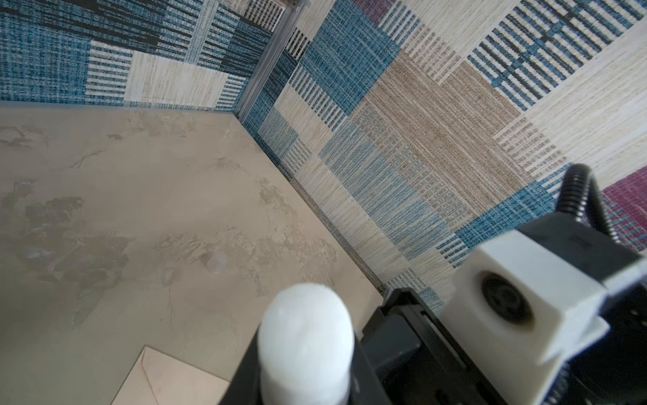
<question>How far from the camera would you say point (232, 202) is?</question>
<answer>52.2 centimetres.</answer>
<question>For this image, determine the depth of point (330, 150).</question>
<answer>72.0 centimetres.</answer>
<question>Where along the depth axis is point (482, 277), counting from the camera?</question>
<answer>10.4 centimetres.</answer>
